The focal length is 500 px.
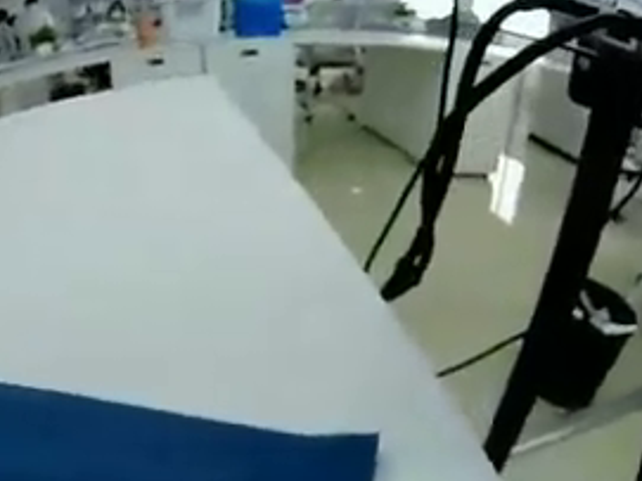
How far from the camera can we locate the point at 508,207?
2448 mm

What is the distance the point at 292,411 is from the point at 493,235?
6.971ft

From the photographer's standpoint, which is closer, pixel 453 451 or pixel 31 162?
pixel 453 451

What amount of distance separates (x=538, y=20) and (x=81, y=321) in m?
4.404

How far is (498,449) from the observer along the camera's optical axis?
0.475 metres

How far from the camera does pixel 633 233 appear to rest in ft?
7.466

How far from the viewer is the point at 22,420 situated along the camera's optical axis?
15.4 centimetres

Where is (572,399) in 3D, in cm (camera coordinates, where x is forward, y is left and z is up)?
(113.6, -65.5, -36.7)

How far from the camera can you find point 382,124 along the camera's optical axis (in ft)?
10.692

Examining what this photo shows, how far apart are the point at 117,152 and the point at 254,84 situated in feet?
6.159

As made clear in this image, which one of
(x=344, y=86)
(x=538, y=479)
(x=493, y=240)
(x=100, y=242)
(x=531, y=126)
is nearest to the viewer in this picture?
(x=100, y=242)

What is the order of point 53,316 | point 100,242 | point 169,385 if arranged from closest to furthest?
point 169,385 → point 53,316 → point 100,242

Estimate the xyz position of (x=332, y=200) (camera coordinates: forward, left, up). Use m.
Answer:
(2.353, -0.056, 0.190)

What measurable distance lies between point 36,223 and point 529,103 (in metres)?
3.576

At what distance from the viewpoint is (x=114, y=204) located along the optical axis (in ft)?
1.090

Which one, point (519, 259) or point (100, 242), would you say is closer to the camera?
point (100, 242)

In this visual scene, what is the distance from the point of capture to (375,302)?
22.9cm

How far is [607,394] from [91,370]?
139.1cm

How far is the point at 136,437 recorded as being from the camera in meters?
0.151

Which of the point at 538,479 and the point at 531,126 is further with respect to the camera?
the point at 531,126

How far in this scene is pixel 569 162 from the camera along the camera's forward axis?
3294mm

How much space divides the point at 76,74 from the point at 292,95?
2937mm

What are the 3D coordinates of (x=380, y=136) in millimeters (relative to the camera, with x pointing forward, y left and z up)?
(3387, -400, 726)
